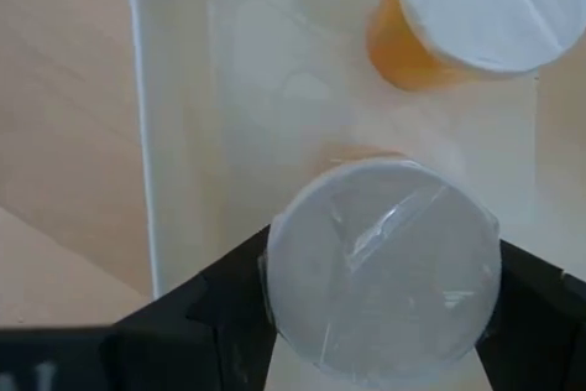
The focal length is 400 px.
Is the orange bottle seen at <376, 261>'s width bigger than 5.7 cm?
No
